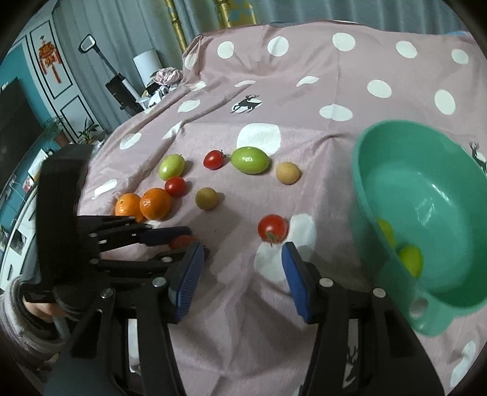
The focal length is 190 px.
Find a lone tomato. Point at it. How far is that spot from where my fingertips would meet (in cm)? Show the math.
Where the fingertips would meet: at (246, 250), depth ≈ 12.9 cm
Lone tomato: at (272, 228), depth ≈ 16.6 cm
Forward = object depth - fingertip depth = 16.6 - 12.9 = 3.7 cm
Right of the fingertips ≈ 2.4 cm
Down from the fingertips ≈ -1.0 cm
Total distance = sqrt(forward^2 + right^2 + down^2) = sqrt(3.7^2 + 2.4^2 + (-1.0)^2) = 4.5 cm
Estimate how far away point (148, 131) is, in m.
0.435
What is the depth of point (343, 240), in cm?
15.5
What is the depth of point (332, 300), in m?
0.062
